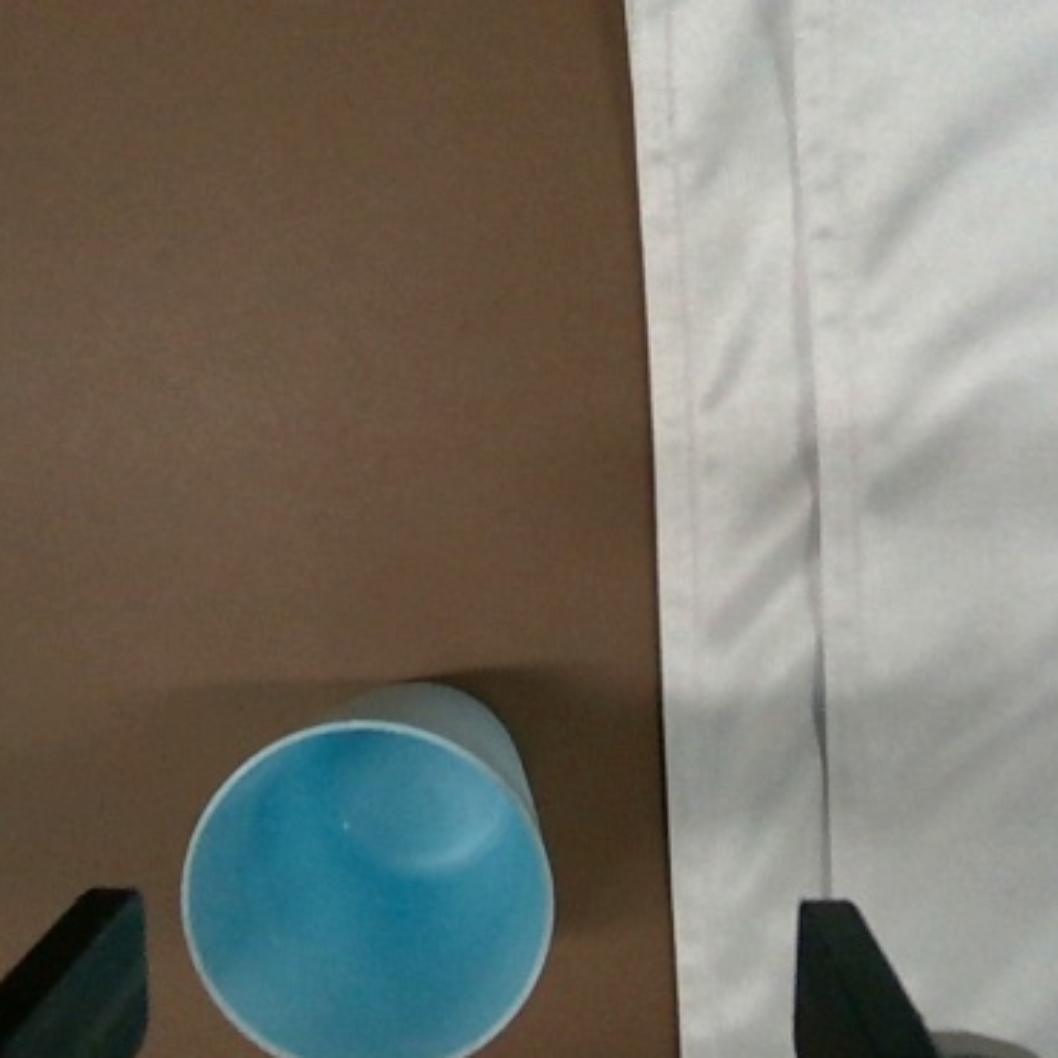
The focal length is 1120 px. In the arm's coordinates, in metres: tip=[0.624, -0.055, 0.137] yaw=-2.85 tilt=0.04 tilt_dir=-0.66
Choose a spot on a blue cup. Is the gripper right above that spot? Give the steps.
Blue cup: pixel (365, 873)
Spot straight below the gripper: (510, 765)
Gap right in the image ≈ -0.043 m
Gap up in the image ≈ -0.039 m
Image right, in the arm's axes = (cos(yaw), sin(yaw)) = (cos(-2.85), sin(-2.85)) = (-0.958, -0.287)
Image up, in the arm's axes = (-sin(yaw), cos(yaw)) = (0.287, -0.958)
Move = gap right × image right + gap up × image up = -0.043 × (-0.958, -0.287) + (-0.039) × (0.287, -0.958) = (0.030, 0.050) m
Goal = tip + move = (0.624, -0.055) + (0.030, 0.050) = (0.654, -0.005) m
Distance to move = √(0.030² + 0.050²) = 0.058 m
Lined up (within 0.02 m)? 0.058 ≥ 0.02, so no
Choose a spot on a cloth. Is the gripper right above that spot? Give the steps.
Cloth: pixel (1045, 130)
Spot straight below the gripper: (510, 765)
Gap right in the image ≈ 0.141 m
Gap up in the image ≈ 0.157 m
Image right, in the arm's axes = (cos(yaw), sin(yaw)) = (cos(-2.85), sin(-2.85)) = (-0.958, -0.287)
Image up, in the arm's axes = (-sin(yaw), cos(yaw)) = (0.287, -0.958)
Move = gap right × image right + gap up × image up = 0.141 × (-0.958, -0.287) + 0.157 × (0.287, -0.958) = (-0.090, -0.191) m
Goal = tip + move = (0.624, -0.055) + (-0.090, -0.191) = (0.534, -0.246) m
Distance to move = √((-0.090)² + (-0.191)²) = 0.211 m
Lined up (within 0.02 m)? 0.211 ≥ 0.02, so no
